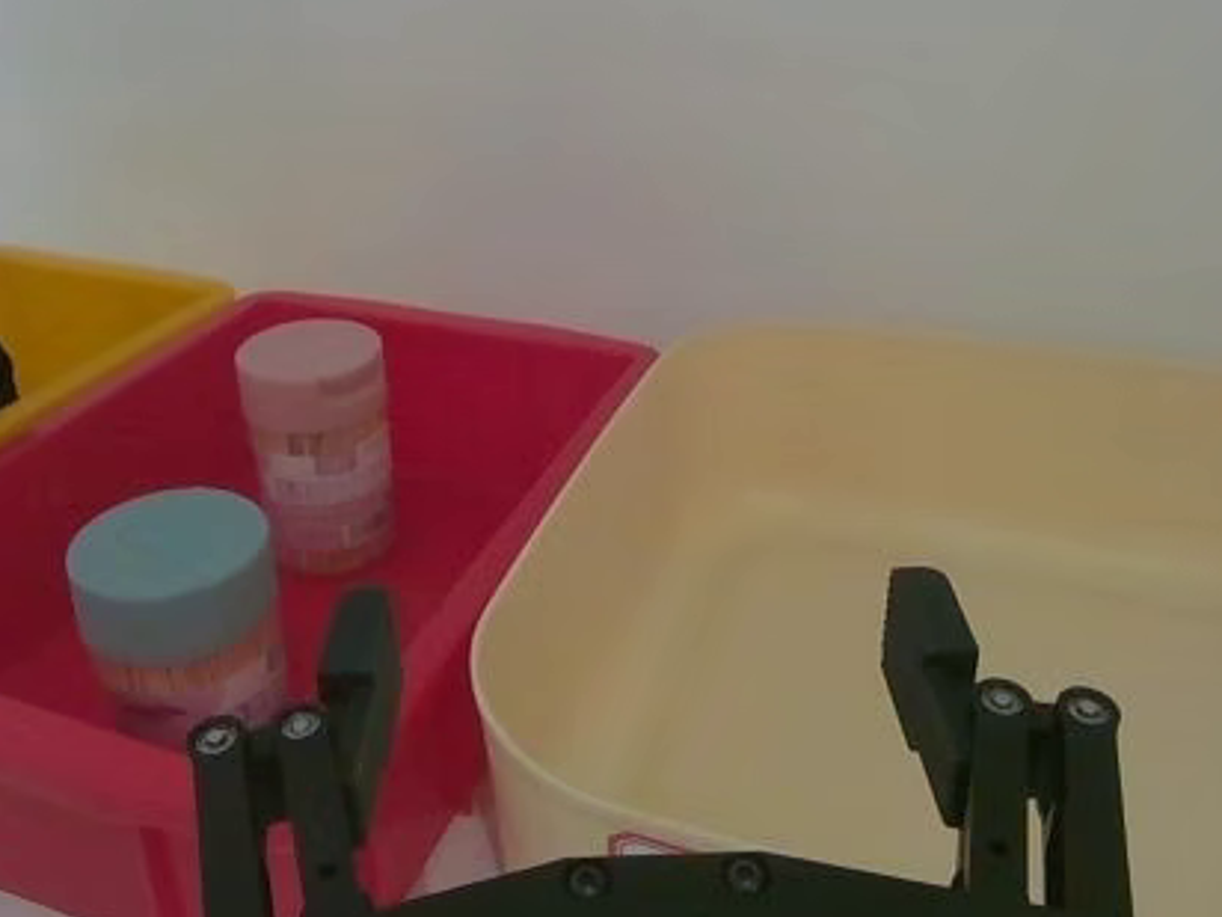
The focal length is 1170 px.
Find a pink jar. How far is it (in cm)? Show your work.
Location: (309, 375)
Endpoints: (303, 321), (339, 570)
Apparent span = √((339 - 303)² + (570 - 321)²) = 252 px
Actual span ≈ 8.9 cm
Depth = focal length · actual span / apparent span = 1170 · 8.9 / 252 = 41.3 cm
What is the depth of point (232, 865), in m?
0.13
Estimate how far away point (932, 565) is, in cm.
42.5
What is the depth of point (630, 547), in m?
0.39
